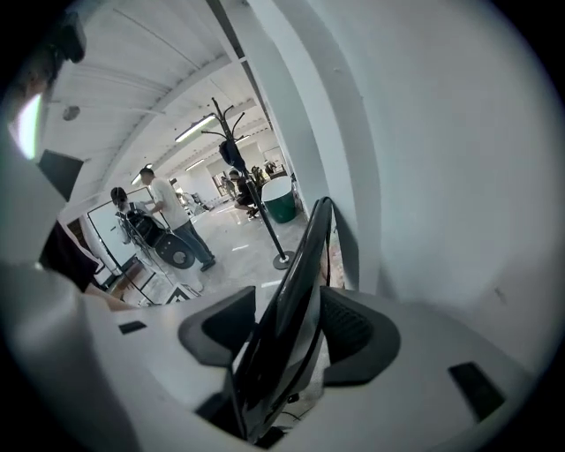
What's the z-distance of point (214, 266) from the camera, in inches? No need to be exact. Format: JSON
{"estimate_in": 78}
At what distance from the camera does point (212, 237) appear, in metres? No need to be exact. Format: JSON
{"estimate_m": 3.19}
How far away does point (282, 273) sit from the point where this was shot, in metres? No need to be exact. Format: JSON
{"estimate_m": 1.41}
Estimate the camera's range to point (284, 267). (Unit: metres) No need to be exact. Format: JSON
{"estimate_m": 1.44}
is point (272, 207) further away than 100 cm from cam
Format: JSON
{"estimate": true}
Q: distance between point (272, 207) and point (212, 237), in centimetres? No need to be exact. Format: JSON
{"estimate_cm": 195}
